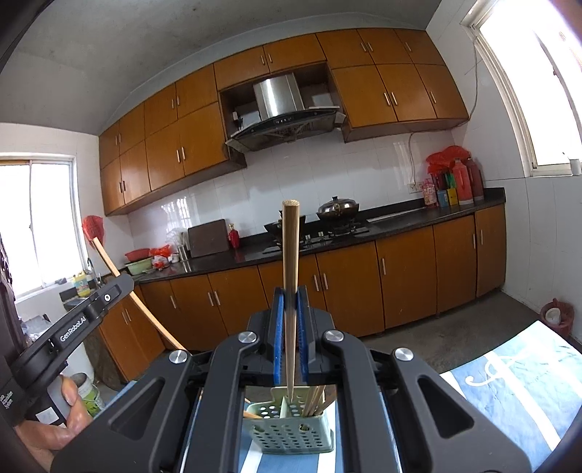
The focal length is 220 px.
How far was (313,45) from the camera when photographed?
4.472ft

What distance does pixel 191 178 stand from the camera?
1.75m

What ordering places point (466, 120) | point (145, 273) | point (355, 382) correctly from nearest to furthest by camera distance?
point (355, 382), point (466, 120), point (145, 273)

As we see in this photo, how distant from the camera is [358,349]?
6.9 centimetres

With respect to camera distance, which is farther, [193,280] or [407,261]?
[193,280]

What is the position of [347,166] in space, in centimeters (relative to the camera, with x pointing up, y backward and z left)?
(61.1, -185.7, -49.9)

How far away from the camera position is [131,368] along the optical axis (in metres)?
1.25

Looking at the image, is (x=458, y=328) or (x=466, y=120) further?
(x=466, y=120)

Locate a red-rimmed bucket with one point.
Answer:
(557,317)

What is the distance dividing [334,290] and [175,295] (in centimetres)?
123.1

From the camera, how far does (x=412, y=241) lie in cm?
130.9

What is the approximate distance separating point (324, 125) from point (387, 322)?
62.75 inches

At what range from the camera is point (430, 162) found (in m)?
1.64

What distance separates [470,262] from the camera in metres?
1.25

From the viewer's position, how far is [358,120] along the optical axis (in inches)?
56.46

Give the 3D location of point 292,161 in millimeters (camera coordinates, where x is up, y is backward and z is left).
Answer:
(668, -1919, -13)

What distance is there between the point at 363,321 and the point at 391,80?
6.085 ft

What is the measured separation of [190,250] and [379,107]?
2.15 metres
